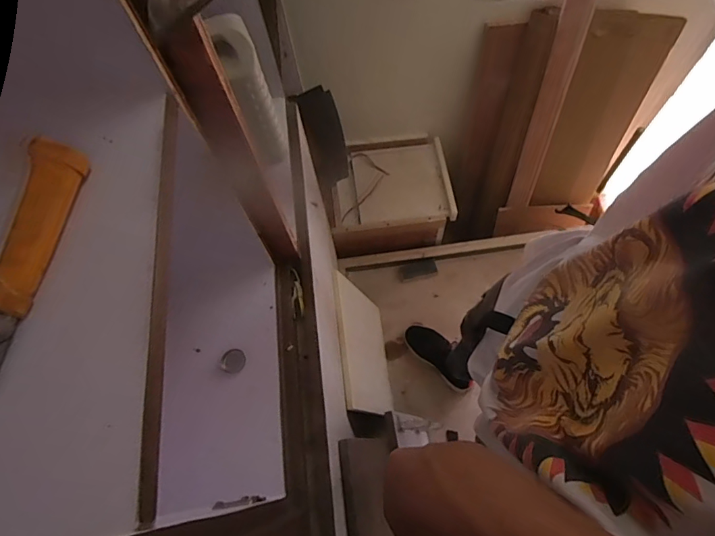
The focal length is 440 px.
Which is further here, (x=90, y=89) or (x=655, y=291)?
(x=90, y=89)

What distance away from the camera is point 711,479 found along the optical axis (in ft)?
0.549

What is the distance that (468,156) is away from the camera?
1.520 meters

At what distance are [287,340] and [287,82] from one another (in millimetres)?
906

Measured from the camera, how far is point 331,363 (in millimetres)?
1045

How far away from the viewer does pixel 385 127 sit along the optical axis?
1.482 meters

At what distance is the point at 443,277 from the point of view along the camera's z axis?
1.458 m

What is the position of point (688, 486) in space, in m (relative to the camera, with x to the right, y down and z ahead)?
(0.140, 0.093, 0.175)

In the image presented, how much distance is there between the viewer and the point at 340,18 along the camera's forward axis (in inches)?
47.07

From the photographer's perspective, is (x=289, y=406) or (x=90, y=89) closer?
(x=90, y=89)

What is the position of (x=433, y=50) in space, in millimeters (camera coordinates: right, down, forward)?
(223, -623, 1258)

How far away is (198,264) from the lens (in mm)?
674

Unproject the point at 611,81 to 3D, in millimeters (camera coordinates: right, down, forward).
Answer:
(723, -531, 1195)

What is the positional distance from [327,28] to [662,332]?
1230mm

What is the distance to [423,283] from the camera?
146.7cm

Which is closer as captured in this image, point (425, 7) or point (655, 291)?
point (655, 291)

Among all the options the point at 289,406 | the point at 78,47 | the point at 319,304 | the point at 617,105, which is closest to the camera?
the point at 78,47

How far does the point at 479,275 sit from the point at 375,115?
628 millimetres

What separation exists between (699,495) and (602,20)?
1.229 m

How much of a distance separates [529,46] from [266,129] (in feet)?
2.830

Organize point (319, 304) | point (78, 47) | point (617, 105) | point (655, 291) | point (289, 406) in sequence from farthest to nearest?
point (617, 105)
point (319, 304)
point (289, 406)
point (78, 47)
point (655, 291)

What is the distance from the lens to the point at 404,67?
4.327ft
